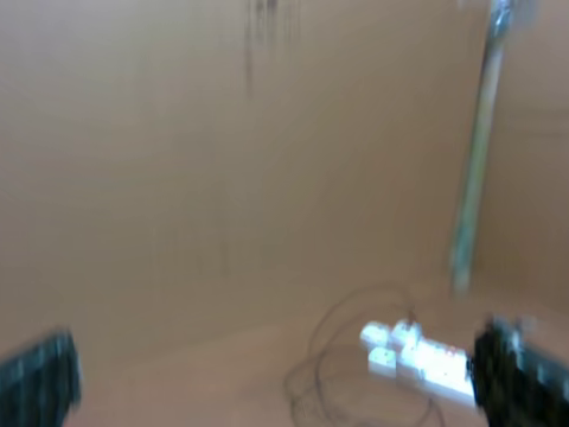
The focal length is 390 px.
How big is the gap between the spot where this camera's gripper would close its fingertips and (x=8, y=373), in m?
0.053

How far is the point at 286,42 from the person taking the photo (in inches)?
28.25

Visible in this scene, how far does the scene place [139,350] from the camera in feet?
2.254

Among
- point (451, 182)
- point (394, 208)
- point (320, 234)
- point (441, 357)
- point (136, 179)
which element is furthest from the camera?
point (451, 182)

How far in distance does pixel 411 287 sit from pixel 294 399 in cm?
53.1

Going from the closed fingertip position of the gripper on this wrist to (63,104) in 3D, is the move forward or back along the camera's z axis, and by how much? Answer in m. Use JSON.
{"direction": "forward", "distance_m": 0.457}

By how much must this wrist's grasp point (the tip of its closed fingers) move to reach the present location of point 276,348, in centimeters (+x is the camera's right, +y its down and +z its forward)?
(-1.0, 23.9, 68.6)

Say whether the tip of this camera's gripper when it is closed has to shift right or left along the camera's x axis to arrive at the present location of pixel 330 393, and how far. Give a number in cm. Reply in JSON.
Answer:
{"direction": "right", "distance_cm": 8.3}

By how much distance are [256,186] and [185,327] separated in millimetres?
303

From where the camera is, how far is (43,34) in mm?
524

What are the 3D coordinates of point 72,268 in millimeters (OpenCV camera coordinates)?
(-342, 89, 602)

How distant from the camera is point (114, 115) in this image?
0.591m

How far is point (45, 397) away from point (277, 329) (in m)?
0.797

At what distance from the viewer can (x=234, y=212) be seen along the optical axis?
2.401ft

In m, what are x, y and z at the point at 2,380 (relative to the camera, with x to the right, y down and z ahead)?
(-0.048, 0.028, 0.063)

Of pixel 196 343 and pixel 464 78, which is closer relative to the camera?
pixel 196 343

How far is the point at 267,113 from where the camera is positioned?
0.727 meters

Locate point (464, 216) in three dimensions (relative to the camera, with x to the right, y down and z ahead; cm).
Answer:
(49.4, 0.8, 108.6)

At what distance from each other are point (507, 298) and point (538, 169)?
1.126 feet

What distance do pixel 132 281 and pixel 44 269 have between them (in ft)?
0.451

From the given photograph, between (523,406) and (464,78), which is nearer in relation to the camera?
(523,406)

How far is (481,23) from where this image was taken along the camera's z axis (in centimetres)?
98.1

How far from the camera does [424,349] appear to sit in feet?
2.334

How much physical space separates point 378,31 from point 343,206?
0.380 meters

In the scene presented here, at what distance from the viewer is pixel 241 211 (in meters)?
0.741

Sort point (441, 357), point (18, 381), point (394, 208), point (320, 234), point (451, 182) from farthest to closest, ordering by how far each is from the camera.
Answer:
point (451, 182)
point (394, 208)
point (320, 234)
point (441, 357)
point (18, 381)

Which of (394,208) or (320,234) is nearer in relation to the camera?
(320,234)
